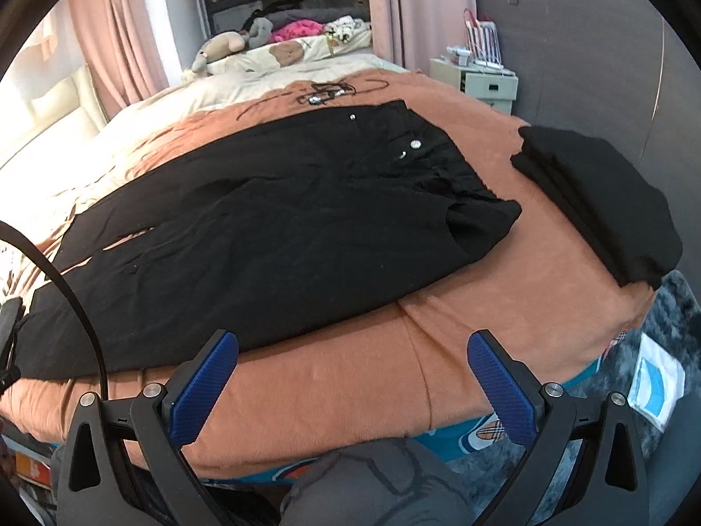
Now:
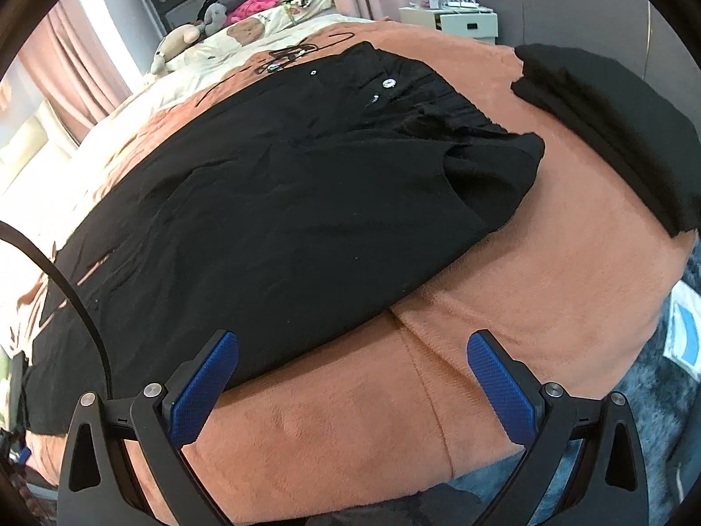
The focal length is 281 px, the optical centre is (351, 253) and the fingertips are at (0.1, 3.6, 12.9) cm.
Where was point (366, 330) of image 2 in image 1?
[377, 312]
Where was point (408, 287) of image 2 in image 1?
[410, 289]
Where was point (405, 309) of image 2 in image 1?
[408, 303]
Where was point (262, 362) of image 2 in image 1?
[295, 328]
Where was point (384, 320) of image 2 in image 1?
[392, 308]
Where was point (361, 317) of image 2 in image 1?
[375, 304]
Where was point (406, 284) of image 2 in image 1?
[410, 287]
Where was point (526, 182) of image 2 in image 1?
[500, 234]
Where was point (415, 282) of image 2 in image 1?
[416, 287]
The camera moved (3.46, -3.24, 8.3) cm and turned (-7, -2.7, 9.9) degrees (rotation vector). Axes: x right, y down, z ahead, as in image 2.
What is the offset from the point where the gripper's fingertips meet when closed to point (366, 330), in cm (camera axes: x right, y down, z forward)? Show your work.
In image 1: (377, 312)
Lens distortion: small
Without the rotation = (377, 312) rotated by (7, 2.7, -9.9) degrees = (397, 271)
Parallax in y = 271 - 330 = -59 px
Pixels from centre = 271 - 253 = 18 px
Depth = (focal length * move down - pixels from centre * move ahead) / parallax = (281 * (-3.24) - 18 * 8.3) / (-59) = (-910.44 - 149.4) / (-59) = -1059.84 / (-59) = 18.0 cm
Right of the camera ≈ 1.0 cm
Down from the camera ≈ 5.1 cm
Offset = (right, down, depth) - fingertips = (1.0, 5.1, 18.0) - (0.1, 3.6, 12.9) = (0.9, 1.5, 5.1) cm
Would the fingertips close on that exact spot? no
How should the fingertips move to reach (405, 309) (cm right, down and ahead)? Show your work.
In image 1: (408, 303)
Lens distortion: small
Without the rotation = (408, 303) rotated by (7, 2.7, -9.9) degrees = (426, 257)
Parallax in y = 257 - 309 = -52 px
Pixels from centre = 257 - 253 = 4 px
Depth = (focal length * move down - pixels from centre * move ahead) / parallax = (281 * (-3.24) - 4 * 8.3) / (-52) = (-910.44 - 33.2) / (-52) = -943.64 / (-52) = 18.1 cm
Right of the camera ≈ 3.6 cm
Down from the camera ≈ 3.7 cm
Offset = (right, down, depth) - fingertips = (3.6, 3.7, 18.1) - (0.1, 3.6, 12.9) = (3.5, 0.1, 5.2) cm
Would the fingertips close on that exact spot? no
